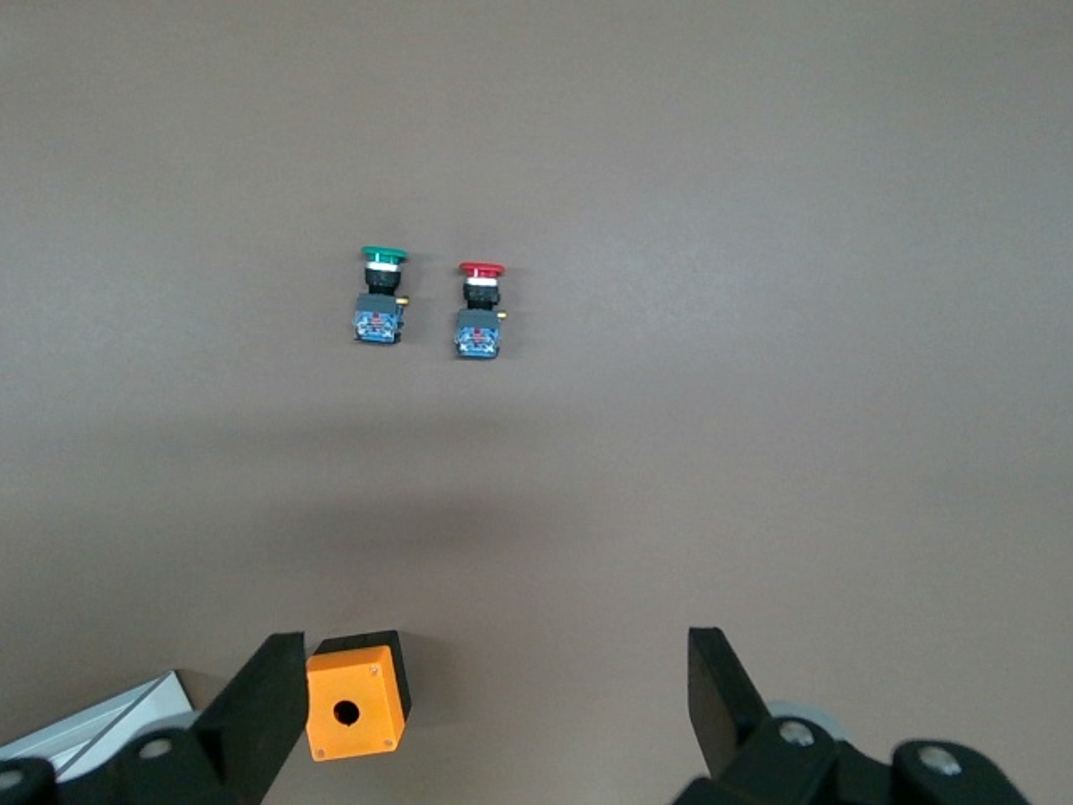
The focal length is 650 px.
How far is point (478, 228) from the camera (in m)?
0.554
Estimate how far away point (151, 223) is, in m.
0.557
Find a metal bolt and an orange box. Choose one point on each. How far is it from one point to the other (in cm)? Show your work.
Metal bolt: pixel (936, 758), depth ≈ 9.4 cm
Orange box: pixel (356, 675), depth ≈ 53.3 cm
Offset in the image plane ≈ 27.1 cm
Depth offset = 53.3 - 9.4 = 43.9 cm
Distance = √(offset in the image plane² + depth offset²) = √(27.1² + 43.9²) = 51.6 cm
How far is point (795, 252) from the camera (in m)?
0.552
